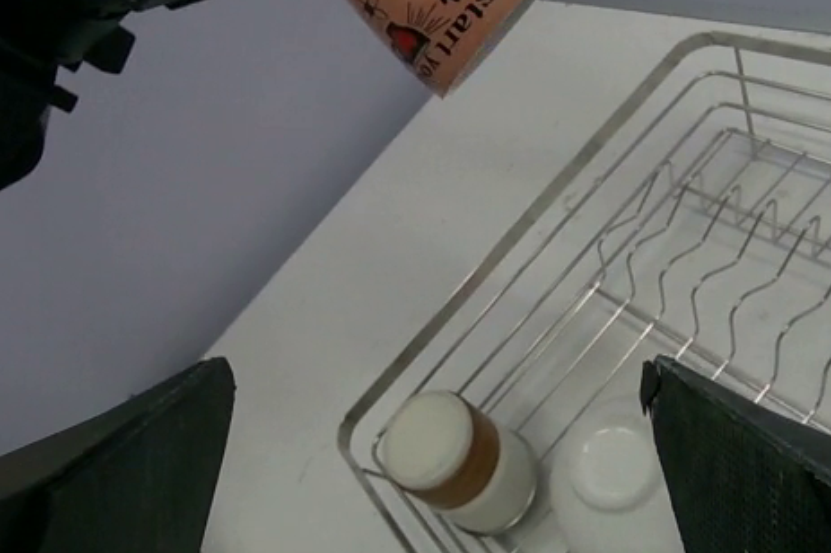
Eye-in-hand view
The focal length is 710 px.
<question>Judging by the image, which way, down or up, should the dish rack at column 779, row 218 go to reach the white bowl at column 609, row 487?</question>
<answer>down</answer>
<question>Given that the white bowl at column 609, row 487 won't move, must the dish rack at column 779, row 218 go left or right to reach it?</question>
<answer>left</answer>
